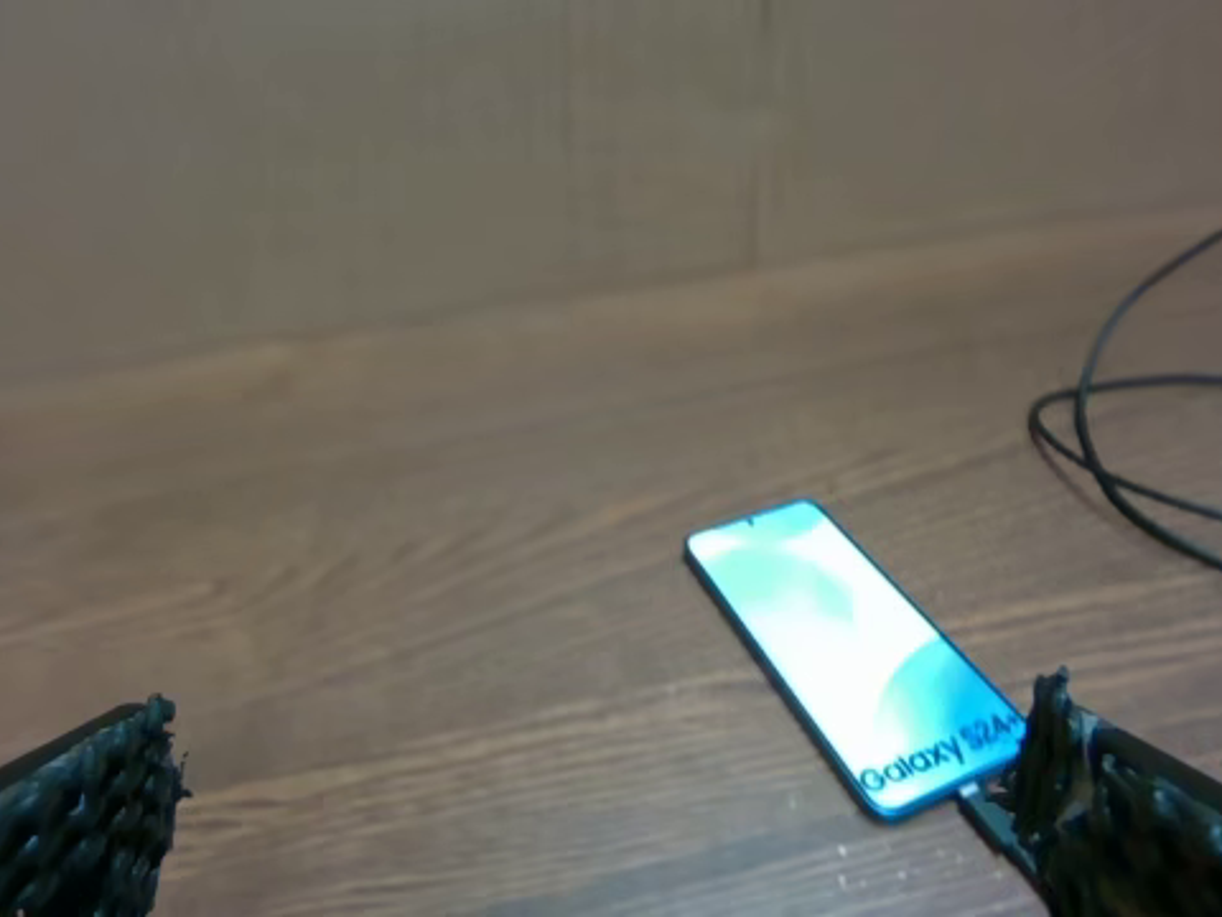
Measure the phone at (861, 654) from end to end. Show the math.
Actual size ≈ 15.3 cm
Endpoints: (757, 515), (960, 786)
Apparent size = √((960 − 757)² + (786 − 515)²) = 339 px
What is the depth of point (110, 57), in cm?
49.4
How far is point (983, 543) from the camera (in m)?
0.40
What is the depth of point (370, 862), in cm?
29.3
